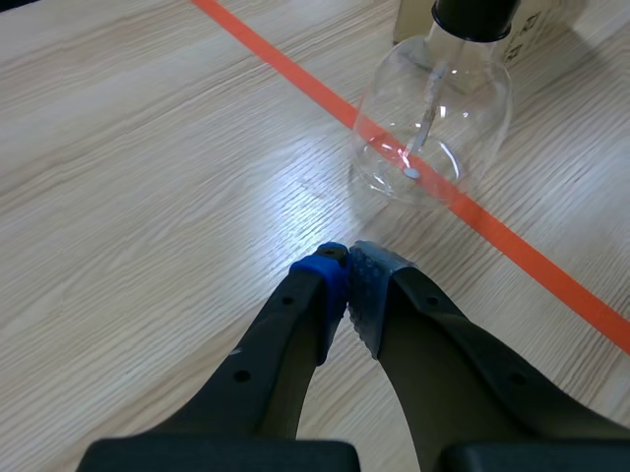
Judging by eye, pixel (158, 401) is 20 cm from the camera.
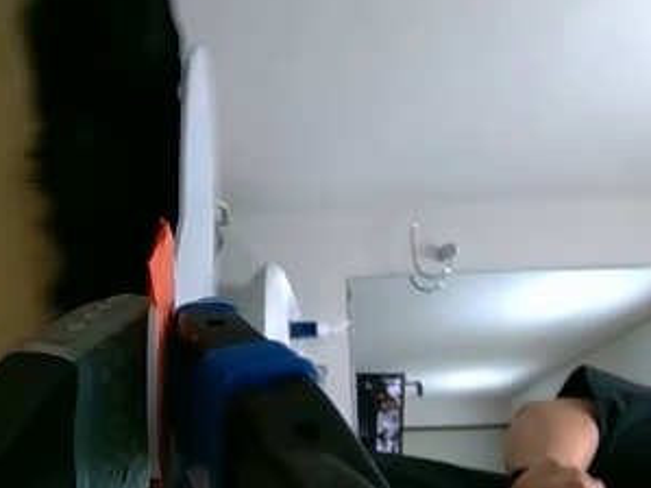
Judging by eye, pixel (425, 105) is 204 cm from the camera.
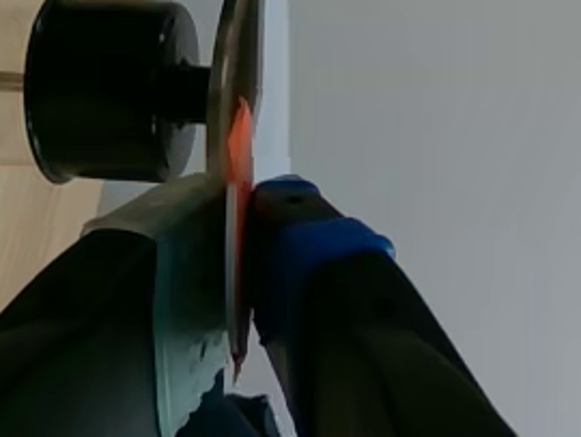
Judging by eye, pixel (349, 321) is 9 cm from the camera.
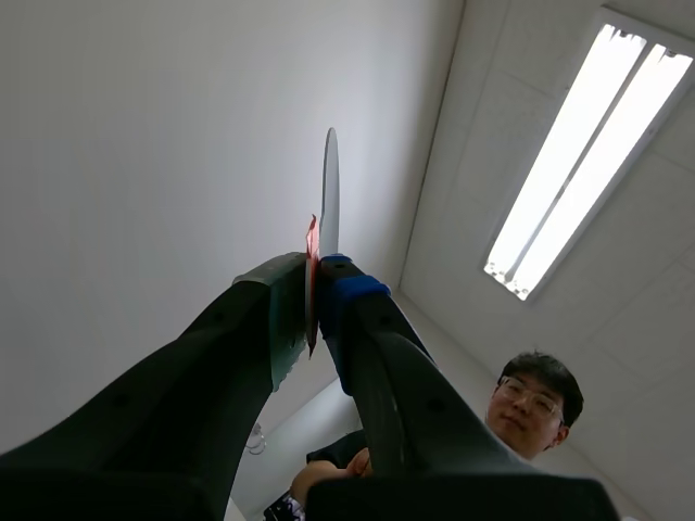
Judging by eye, pixel (629, 495) is 225 cm from the camera.
